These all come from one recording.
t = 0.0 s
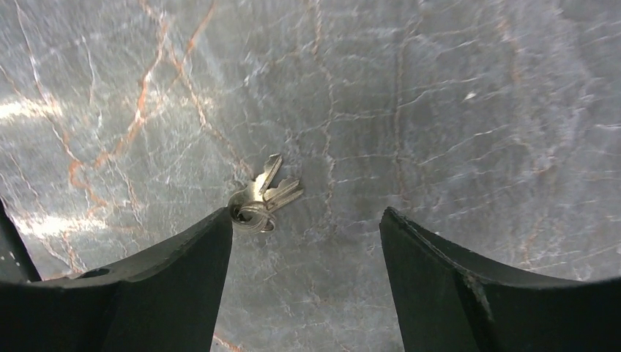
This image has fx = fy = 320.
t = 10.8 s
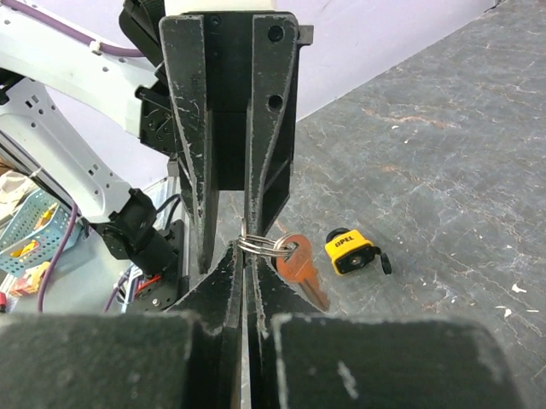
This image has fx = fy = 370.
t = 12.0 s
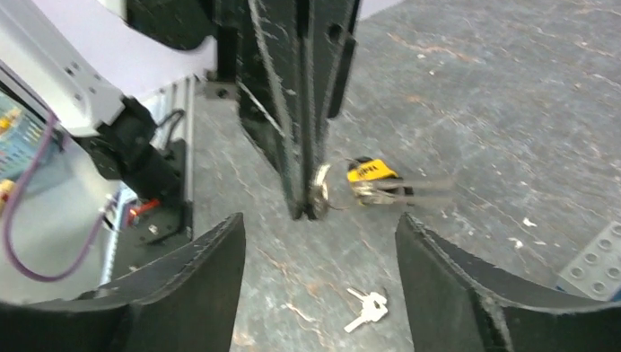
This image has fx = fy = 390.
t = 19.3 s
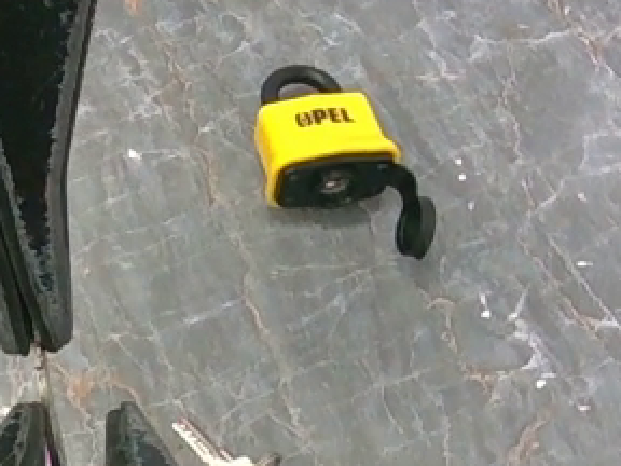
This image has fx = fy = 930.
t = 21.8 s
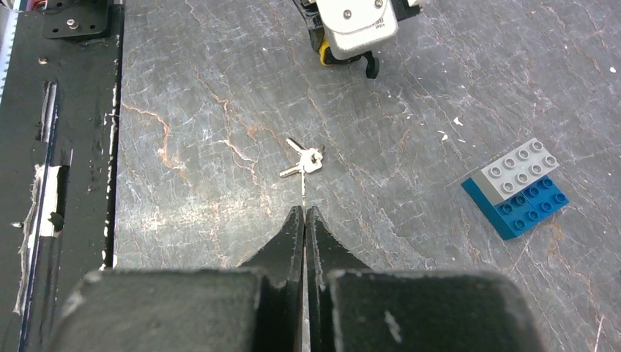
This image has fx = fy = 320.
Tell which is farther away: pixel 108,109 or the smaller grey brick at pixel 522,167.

Pixel 108,109

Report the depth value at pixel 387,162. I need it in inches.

About 12.4 in

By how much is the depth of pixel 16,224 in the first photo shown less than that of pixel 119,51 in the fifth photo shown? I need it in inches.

7.9 in

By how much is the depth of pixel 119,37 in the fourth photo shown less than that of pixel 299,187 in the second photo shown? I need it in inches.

6.6 in

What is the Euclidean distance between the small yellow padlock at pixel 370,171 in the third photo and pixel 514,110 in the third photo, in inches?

About 7.3 in

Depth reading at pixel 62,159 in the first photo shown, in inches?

About 5.7 in

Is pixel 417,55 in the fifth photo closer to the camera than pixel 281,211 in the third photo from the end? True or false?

True

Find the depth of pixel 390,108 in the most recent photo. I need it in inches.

About 13.3 in

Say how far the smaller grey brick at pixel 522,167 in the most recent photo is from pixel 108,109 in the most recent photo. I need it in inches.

About 16.0 in

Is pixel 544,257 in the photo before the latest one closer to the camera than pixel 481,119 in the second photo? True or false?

True

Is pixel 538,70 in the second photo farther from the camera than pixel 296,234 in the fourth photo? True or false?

True

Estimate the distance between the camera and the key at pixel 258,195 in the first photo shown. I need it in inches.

About 6.1 in

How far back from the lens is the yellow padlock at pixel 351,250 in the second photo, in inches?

About 16.2 in

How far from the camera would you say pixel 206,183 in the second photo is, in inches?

About 6.7 in

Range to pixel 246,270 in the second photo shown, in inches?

About 4.4 in

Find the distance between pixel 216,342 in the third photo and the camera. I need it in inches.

About 4.3 in

